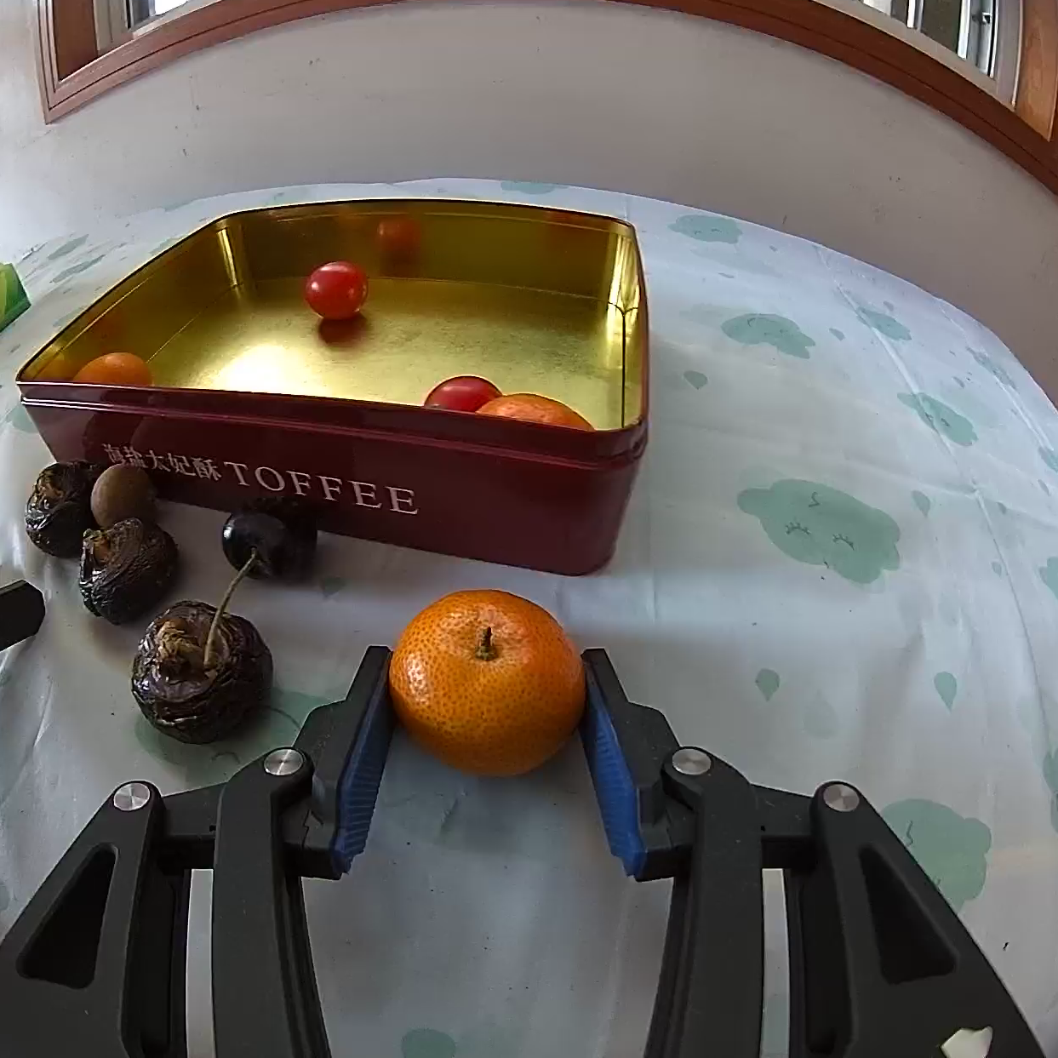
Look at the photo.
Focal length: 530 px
the depth at the tangerine @ (486, 671)? Reply in plain English. -> The camera sees the tangerine @ (486, 671) at a depth of 0.096 metres.
How wide does the hand have to open to take the tangerine @ (486, 671)? Reply in plain English. -> The real width of the tangerine @ (486, 671) is roughly 0.040 metres.
